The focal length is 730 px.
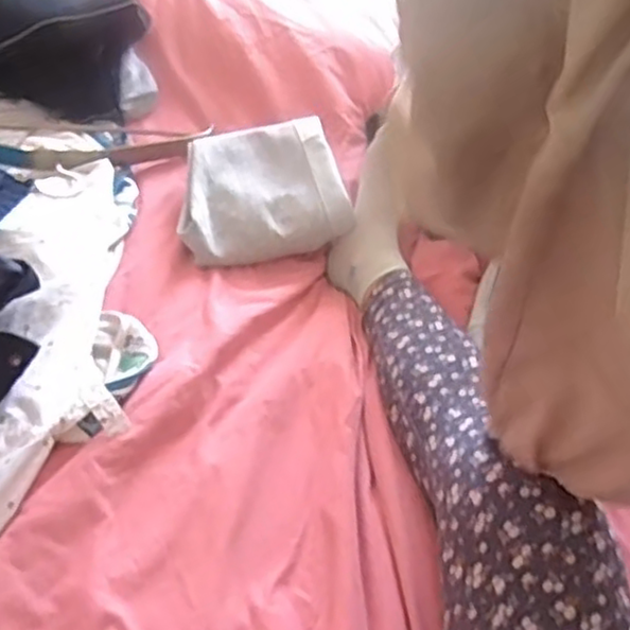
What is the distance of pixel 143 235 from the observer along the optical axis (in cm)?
90.7

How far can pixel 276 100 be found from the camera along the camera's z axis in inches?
42.94

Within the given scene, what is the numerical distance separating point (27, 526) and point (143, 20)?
799mm

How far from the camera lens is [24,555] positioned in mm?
597

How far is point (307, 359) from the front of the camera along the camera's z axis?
0.791 meters

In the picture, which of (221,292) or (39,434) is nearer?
(39,434)

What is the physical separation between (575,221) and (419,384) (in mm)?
387

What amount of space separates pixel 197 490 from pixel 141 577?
3.56 inches

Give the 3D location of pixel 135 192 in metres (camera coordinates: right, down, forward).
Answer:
(-0.239, -0.163, 0.955)

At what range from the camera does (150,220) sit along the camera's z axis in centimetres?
92.8

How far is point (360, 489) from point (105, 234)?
0.425 metres

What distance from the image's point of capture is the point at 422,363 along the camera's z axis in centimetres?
73.2

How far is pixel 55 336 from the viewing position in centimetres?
72.1

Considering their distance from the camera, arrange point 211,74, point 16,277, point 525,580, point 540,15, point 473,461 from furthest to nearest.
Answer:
1. point 211,74
2. point 16,277
3. point 473,461
4. point 525,580
5. point 540,15

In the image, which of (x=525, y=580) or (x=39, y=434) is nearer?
(x=525, y=580)

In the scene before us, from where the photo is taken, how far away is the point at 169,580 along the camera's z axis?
0.607 metres

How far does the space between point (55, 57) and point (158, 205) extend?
285 mm

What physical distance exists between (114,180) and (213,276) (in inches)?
8.08

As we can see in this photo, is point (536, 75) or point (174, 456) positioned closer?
point (536, 75)

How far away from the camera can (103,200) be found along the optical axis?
899mm

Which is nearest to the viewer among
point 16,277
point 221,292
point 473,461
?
point 473,461

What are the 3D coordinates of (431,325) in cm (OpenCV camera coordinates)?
(12.1, 1.0, 77.5)

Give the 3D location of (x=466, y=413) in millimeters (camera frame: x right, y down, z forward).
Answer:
(135, 87, 666)
